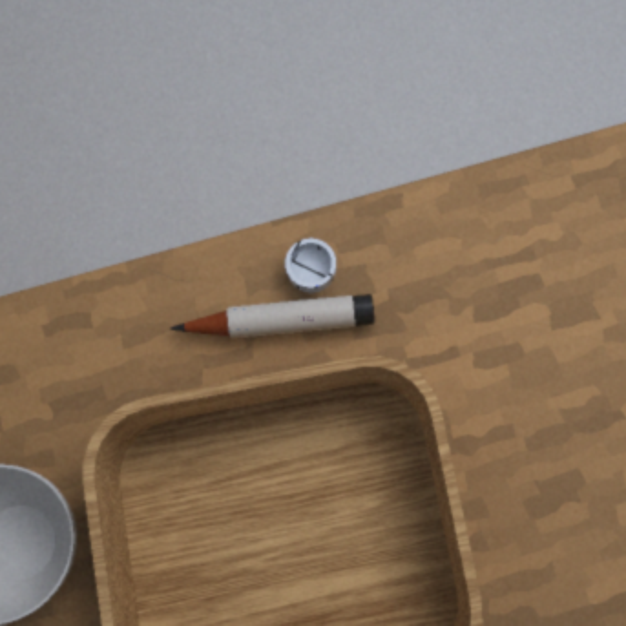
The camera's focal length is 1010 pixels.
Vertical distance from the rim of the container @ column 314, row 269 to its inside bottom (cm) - 1.2 cm
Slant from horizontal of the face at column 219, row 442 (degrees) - 0°
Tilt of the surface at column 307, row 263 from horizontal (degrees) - 1°
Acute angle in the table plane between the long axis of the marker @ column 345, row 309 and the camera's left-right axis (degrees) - 5°
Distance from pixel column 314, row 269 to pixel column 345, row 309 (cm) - 3.8 cm
